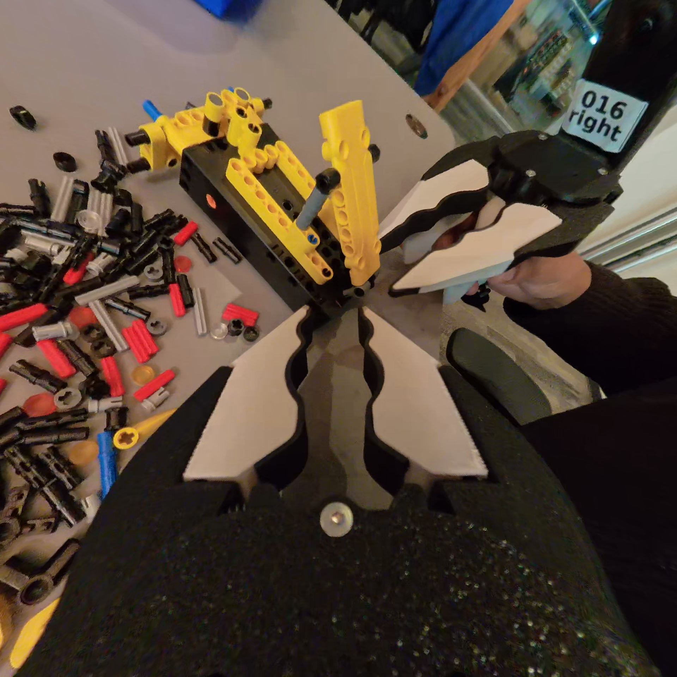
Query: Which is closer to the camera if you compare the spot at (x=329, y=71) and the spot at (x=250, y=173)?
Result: spot at (x=250, y=173)
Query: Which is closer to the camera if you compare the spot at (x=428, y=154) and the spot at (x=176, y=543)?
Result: spot at (x=176, y=543)
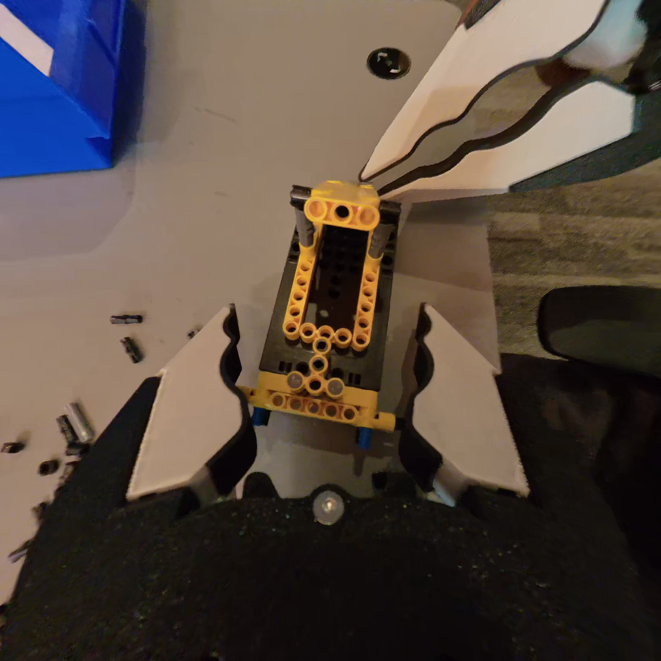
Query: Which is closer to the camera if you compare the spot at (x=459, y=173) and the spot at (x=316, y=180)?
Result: spot at (x=459, y=173)
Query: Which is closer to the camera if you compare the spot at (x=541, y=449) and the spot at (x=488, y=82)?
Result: spot at (x=541, y=449)
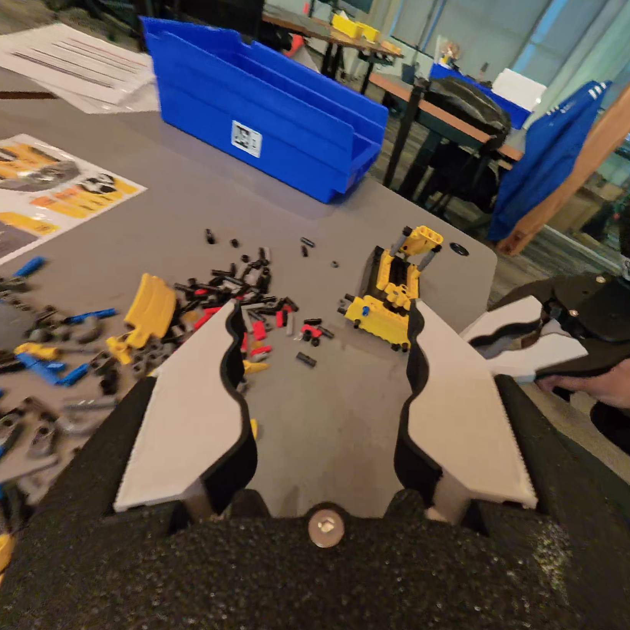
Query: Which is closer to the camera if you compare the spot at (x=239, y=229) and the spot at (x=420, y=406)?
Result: spot at (x=420, y=406)
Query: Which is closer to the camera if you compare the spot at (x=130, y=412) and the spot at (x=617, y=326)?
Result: spot at (x=130, y=412)
